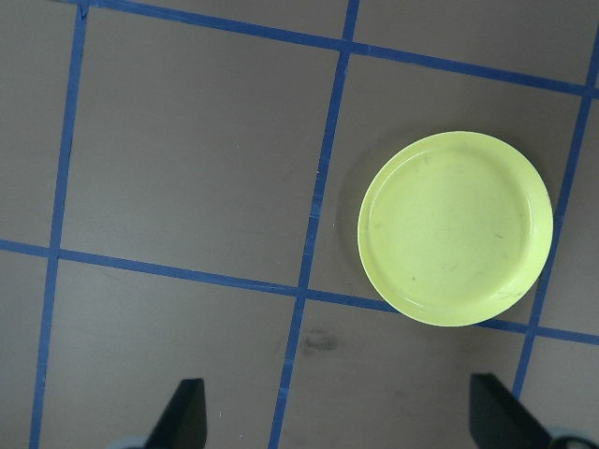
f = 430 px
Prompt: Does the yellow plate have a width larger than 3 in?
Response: Yes.

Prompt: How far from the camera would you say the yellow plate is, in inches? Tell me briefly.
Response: 16.3 in or so.

